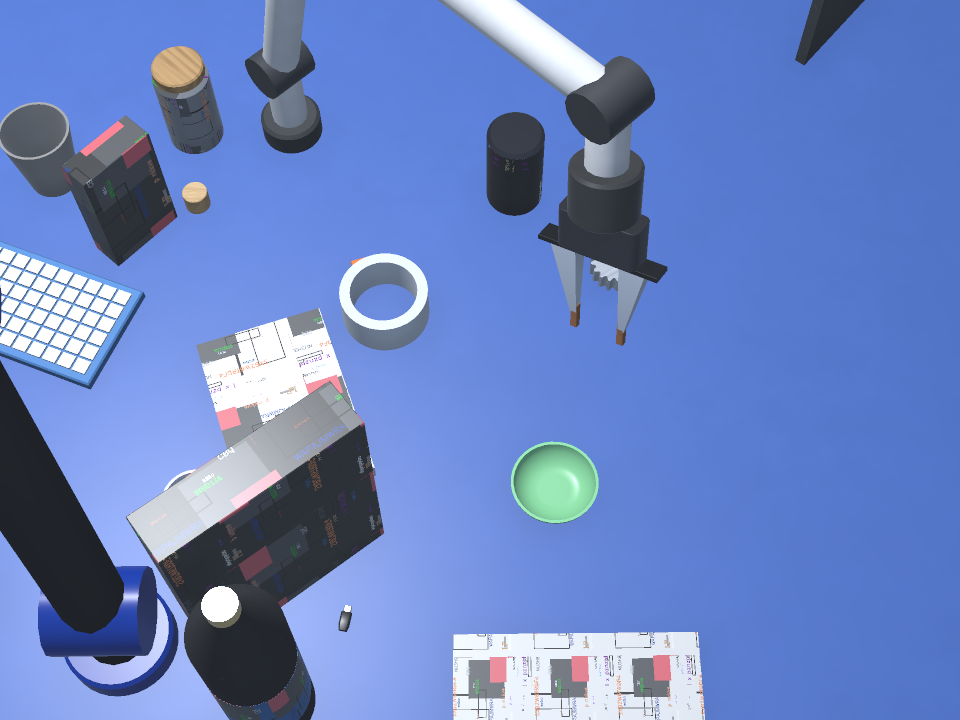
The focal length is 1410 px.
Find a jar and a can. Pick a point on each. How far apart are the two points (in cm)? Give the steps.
Jar: pixel (187, 99), depth ≈ 163.1 cm
Can: pixel (515, 163), depth ≈ 158.6 cm
Offset in the image plane ≈ 38.7 cm
Depth offset = 163.1 - 158.6 = 4.5 cm
Straight-line distance = sqrt(offset in the image plane^2 + depth offset^2) = sqrt(38.7^2 + 4.5^2) = 39.0 cm
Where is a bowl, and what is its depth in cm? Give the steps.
Position in the image: (554, 482)
Edges: (511, 483), (598, 483)
Span in the image = 598 - 511 = 87 px
Actual span ≈ 9.3 cm
Depth = focal length * actual span / span in the image = 1410 * 9.3 / 87 = 150.7 cm
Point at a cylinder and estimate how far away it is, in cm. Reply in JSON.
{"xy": [196, 197], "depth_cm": 166.8}
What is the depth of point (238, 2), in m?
1.842
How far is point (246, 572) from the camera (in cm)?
133.1
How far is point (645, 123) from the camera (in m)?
1.748
